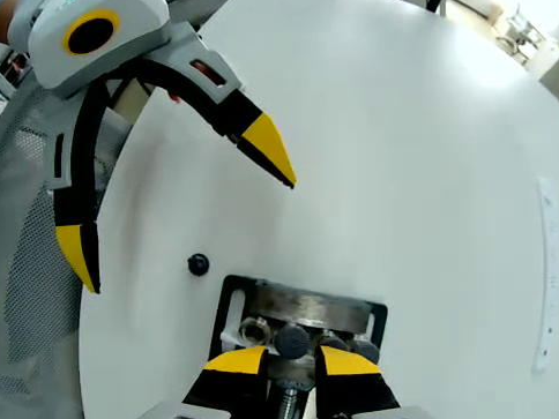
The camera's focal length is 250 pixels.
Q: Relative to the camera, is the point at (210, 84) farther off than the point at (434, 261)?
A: No.
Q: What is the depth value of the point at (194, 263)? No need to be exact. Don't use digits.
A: Nineteen centimetres.
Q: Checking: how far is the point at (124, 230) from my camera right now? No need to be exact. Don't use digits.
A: Twenty-one centimetres.
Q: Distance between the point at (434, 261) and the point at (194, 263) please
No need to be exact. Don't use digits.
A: Twenty-two centimetres.
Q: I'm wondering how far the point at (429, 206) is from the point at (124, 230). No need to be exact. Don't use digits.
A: Thirty centimetres.
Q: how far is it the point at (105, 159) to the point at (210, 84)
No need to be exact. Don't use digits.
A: Twenty-one centimetres.
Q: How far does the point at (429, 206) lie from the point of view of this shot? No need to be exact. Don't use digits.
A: Twenty-one centimetres.
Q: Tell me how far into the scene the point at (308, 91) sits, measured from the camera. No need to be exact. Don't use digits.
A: Twenty-five centimetres.
